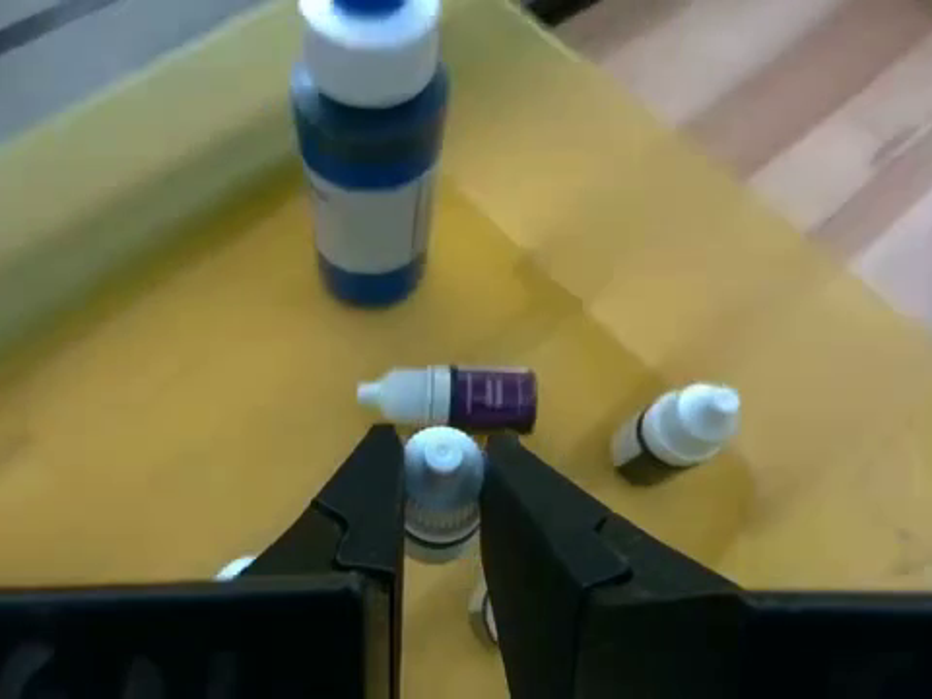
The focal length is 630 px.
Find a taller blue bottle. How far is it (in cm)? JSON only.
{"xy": [366, 166], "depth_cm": 13.9}
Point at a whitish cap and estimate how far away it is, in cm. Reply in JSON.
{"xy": [441, 482], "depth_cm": 9.4}
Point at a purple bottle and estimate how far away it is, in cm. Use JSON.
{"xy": [468, 397], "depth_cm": 16.7}
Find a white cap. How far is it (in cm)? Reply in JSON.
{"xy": [674, 428], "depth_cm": 14.7}
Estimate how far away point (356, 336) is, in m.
0.20
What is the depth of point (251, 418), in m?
0.18
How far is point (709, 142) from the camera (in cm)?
22.8
